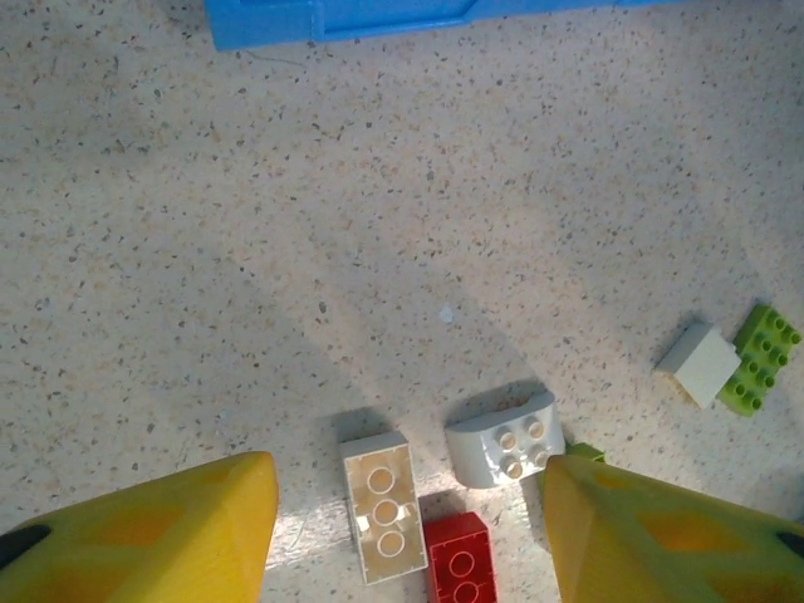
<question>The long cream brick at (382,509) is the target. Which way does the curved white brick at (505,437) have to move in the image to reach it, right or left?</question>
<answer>left</answer>
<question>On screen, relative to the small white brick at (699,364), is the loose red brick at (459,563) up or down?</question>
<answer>down</answer>
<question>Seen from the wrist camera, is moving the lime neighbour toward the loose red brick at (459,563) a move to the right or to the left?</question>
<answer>left</answer>
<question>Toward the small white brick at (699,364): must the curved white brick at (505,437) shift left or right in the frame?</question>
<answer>right</answer>
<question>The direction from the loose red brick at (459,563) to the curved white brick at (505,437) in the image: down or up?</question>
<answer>up</answer>
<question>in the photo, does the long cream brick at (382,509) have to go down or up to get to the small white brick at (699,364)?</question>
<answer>up</answer>
